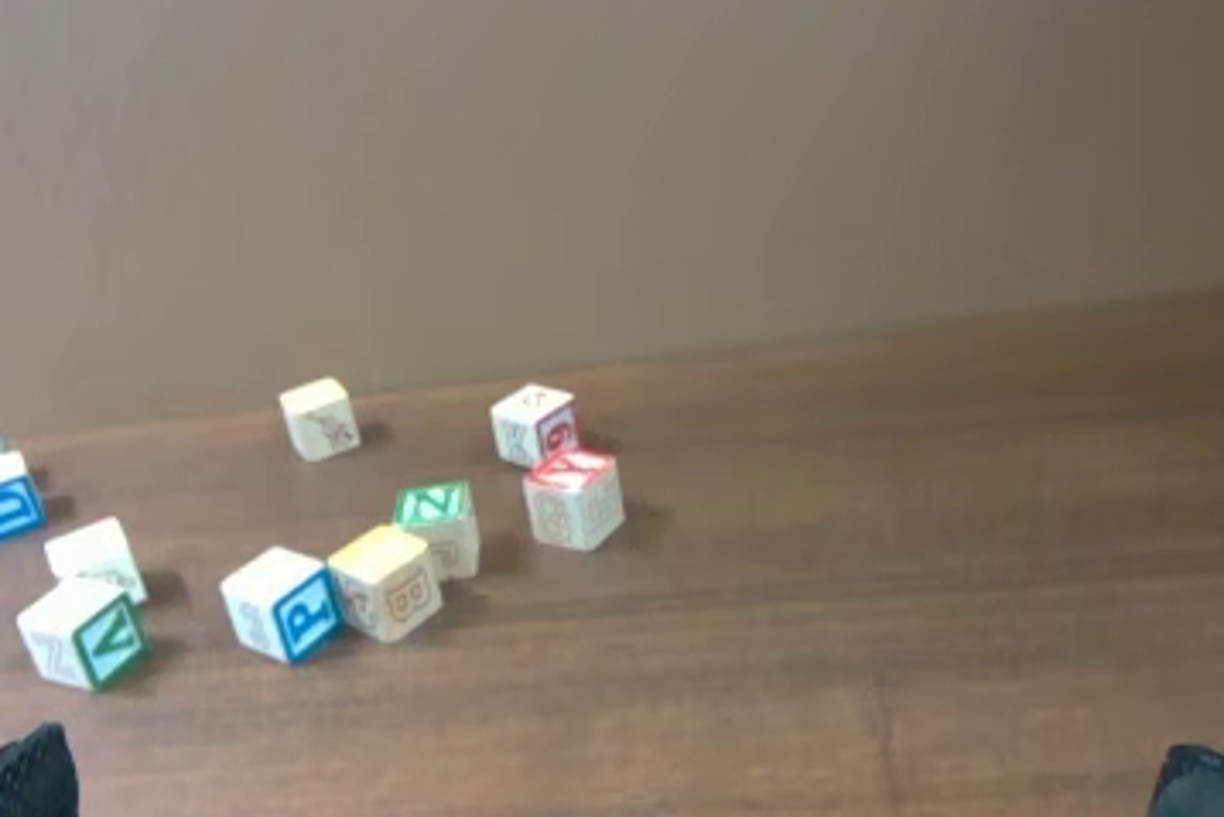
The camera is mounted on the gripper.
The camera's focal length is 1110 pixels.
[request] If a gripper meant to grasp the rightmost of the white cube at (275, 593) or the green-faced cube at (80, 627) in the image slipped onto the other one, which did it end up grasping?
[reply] the green-faced cube
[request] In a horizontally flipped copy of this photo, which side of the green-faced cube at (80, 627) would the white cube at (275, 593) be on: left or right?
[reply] left
